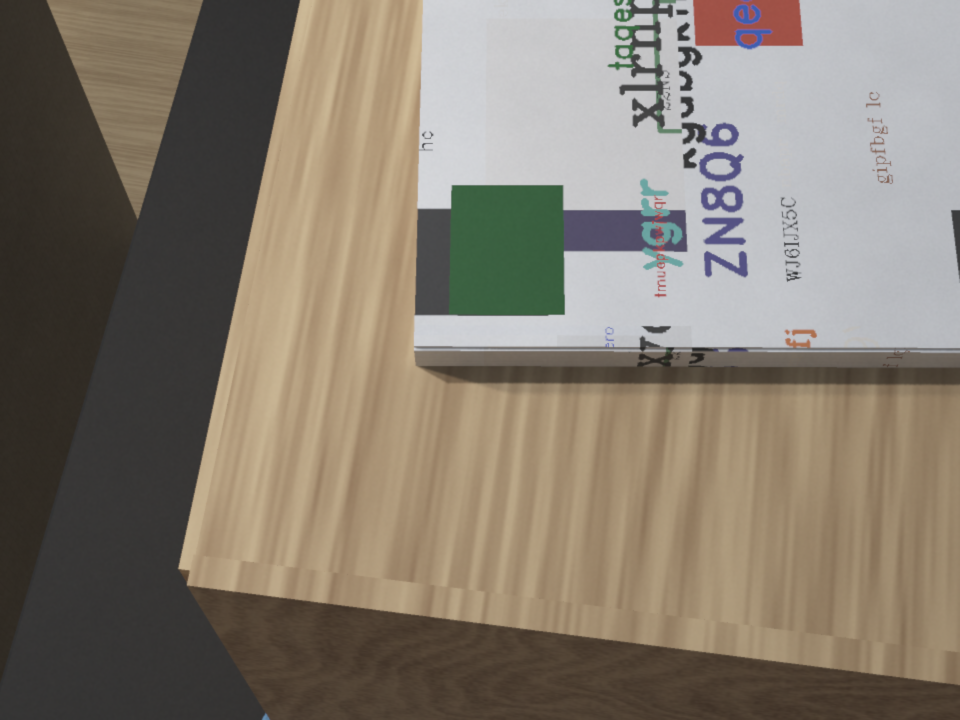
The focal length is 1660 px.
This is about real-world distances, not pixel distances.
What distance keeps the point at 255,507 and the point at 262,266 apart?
0.079 metres

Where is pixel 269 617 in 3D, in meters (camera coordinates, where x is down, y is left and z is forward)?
(0.077, 0.063, 0.495)

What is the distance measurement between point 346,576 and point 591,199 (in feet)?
0.449

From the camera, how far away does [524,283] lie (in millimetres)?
498

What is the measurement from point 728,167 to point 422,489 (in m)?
0.138

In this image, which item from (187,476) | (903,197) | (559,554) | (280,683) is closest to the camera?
(559,554)

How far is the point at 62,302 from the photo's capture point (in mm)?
1600

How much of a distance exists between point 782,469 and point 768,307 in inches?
1.90

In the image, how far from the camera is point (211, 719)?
0.843 metres

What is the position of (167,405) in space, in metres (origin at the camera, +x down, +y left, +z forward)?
(0.025, 0.172, 0.912)

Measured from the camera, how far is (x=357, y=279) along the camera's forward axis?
513 millimetres

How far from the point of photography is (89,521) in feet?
2.907

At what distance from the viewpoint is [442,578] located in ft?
1.555

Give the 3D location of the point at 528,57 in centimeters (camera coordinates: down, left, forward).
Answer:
(-9.7, -1.5, 53.0)

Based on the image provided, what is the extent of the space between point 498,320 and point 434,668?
11.6 centimetres

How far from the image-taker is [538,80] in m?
0.527

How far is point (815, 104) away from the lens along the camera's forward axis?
20.55 inches

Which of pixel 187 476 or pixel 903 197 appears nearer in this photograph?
pixel 903 197

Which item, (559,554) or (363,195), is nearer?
(559,554)

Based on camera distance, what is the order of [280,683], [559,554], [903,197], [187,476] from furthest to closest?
[187,476] > [280,683] > [903,197] > [559,554]

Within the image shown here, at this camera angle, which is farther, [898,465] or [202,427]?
[202,427]

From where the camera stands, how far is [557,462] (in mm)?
488

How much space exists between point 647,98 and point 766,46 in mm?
43
